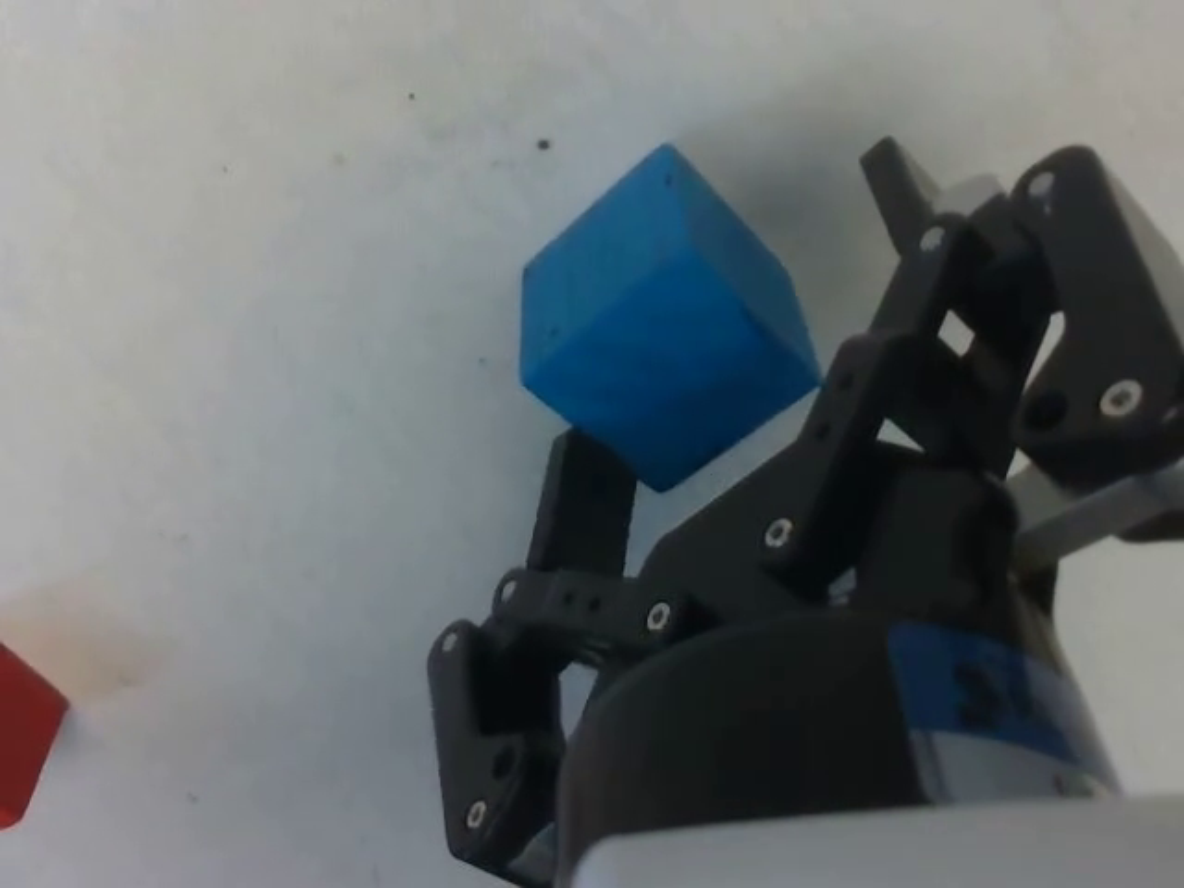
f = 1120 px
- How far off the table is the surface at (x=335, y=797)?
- approximately 0.0 cm
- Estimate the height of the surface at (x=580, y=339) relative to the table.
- approximately 5.9 cm
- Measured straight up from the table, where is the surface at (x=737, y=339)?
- approximately 6.0 cm
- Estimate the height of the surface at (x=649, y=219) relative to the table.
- approximately 3.9 cm
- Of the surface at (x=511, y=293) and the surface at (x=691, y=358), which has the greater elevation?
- the surface at (x=691, y=358)
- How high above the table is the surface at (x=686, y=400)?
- approximately 6.0 cm
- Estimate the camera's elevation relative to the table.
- approximately 25.1 cm
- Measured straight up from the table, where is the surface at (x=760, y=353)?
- approximately 6.0 cm
